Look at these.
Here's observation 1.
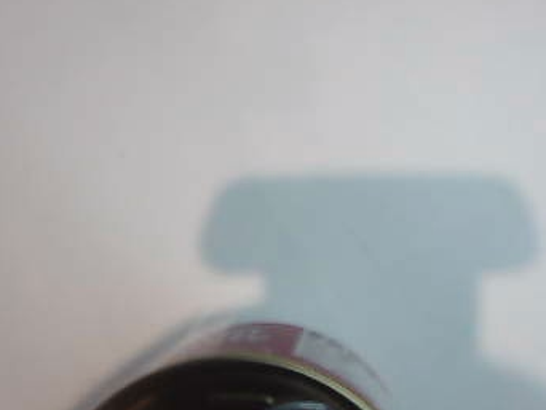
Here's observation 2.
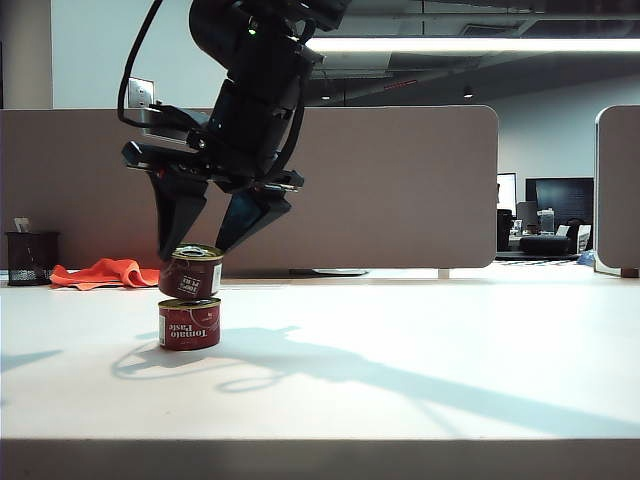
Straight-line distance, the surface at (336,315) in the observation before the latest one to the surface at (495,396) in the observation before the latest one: 44 millimetres.
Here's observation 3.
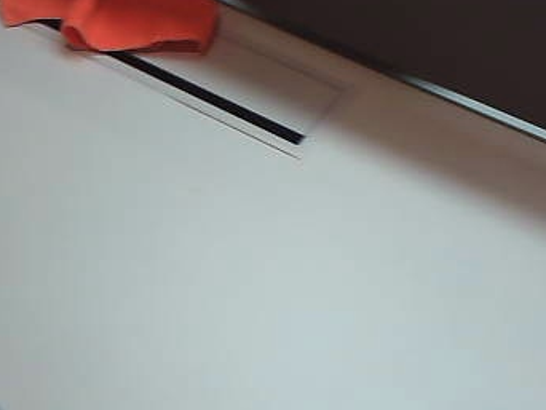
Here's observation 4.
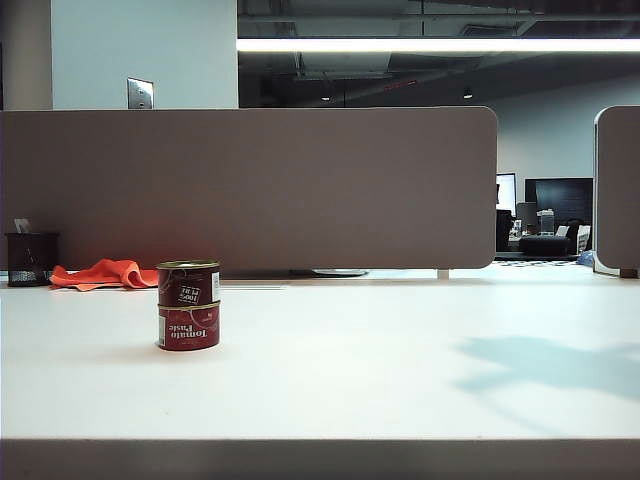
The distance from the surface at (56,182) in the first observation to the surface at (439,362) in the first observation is 111 millimetres.
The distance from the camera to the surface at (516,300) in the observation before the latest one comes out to 570 millimetres.
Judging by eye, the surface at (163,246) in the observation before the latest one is 591 millimetres from the camera.
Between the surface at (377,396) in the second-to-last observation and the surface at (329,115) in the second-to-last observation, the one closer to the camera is the surface at (377,396) in the second-to-last observation.
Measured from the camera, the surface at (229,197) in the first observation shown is 192 millimetres away.
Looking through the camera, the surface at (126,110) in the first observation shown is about 200 millimetres away.
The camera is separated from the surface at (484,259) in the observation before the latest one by 596 millimetres.
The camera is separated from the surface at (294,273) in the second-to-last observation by 578 millimetres.
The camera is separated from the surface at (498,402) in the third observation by 511 millimetres.
